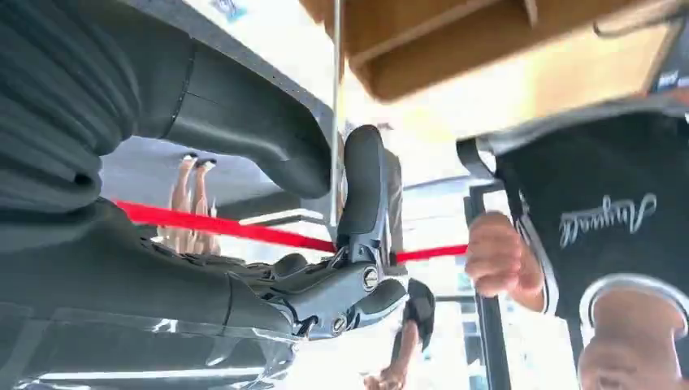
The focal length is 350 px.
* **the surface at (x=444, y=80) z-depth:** 231 mm
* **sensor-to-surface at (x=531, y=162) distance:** 805 mm
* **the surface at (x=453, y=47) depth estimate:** 216 mm
